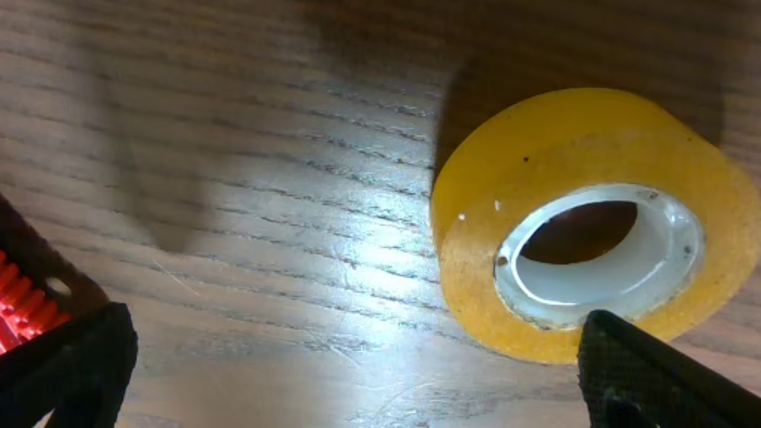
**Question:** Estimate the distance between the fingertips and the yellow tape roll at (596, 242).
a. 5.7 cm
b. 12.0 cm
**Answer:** a. 5.7 cm

